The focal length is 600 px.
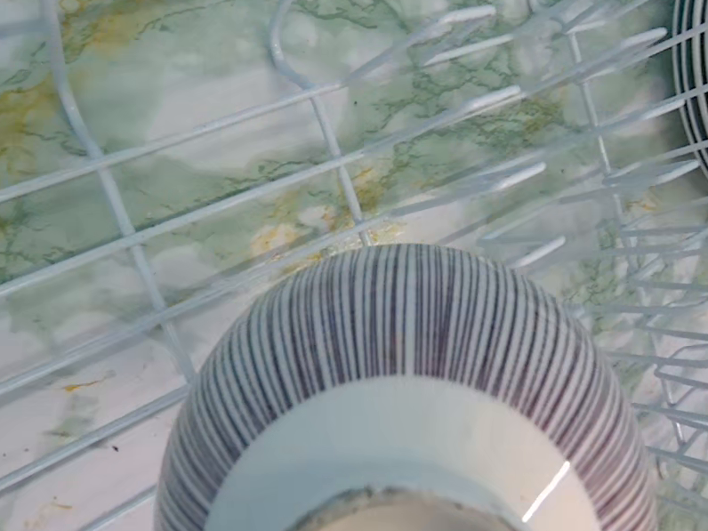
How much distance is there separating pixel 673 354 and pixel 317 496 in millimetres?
330

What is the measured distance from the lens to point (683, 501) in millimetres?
354

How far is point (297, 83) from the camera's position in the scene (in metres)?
0.256

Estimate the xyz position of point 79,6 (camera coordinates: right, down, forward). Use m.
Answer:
(-0.096, -0.084, 0.227)

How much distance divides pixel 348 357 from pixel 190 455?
34mm

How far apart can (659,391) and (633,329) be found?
44 millimetres

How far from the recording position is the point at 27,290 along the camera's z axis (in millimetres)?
215

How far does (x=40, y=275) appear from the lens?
8.14 inches

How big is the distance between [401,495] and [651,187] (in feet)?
1.075

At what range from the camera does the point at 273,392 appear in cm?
10.3

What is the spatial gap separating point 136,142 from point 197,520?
16.1cm

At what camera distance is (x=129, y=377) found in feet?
0.743

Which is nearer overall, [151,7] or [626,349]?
[151,7]

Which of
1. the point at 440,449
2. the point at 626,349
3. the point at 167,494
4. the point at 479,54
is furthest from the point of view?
the point at 626,349

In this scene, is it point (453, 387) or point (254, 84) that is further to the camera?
point (254, 84)

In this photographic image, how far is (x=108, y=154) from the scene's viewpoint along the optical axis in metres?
0.228

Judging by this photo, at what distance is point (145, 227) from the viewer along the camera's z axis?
0.232 metres

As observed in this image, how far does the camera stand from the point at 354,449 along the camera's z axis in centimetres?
9.2

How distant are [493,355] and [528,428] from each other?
0.013 metres

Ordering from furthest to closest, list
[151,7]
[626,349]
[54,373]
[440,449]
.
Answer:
1. [626,349]
2. [151,7]
3. [54,373]
4. [440,449]

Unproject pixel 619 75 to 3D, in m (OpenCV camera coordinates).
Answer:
(0.154, -0.101, 0.343)

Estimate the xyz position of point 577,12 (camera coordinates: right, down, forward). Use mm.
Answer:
(124, -128, 331)

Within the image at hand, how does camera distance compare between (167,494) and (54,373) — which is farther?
(54,373)
